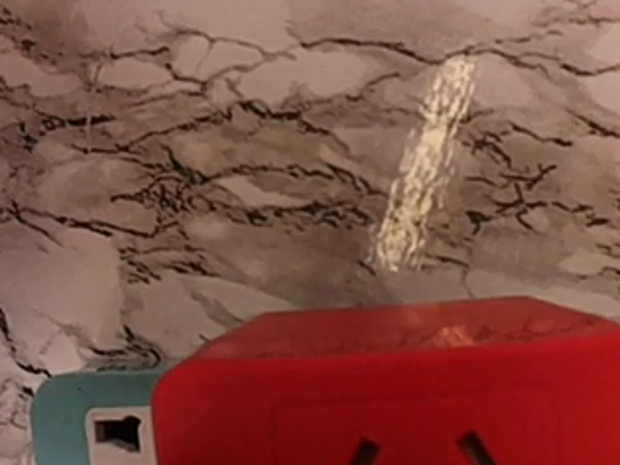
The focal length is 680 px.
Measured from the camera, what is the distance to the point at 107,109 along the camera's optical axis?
0.577ft

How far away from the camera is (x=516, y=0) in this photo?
0.551ft

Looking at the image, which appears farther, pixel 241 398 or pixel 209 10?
pixel 209 10

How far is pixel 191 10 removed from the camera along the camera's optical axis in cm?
17.6

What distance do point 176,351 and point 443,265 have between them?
2.75 inches

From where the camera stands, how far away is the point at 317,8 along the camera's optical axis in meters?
0.173

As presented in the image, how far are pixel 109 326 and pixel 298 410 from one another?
11.1cm

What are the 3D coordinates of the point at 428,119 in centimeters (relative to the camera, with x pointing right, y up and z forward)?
(2.9, 2.8, 16.7)

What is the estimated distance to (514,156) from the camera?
16.4 cm

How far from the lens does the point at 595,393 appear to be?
0.068 meters

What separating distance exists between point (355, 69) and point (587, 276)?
7.9cm

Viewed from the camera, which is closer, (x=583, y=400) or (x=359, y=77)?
(x=583, y=400)

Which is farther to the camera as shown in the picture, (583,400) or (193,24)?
(193,24)

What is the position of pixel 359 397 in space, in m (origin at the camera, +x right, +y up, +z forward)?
(0.005, -0.017, 0.070)

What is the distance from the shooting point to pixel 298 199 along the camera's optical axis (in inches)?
6.62

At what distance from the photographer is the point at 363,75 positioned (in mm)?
170

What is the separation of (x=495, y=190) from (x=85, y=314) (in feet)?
0.359

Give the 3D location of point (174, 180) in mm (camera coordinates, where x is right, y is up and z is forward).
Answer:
(-35, 13, 172)

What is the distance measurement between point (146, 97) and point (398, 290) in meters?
0.083

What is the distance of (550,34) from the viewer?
0.166 metres
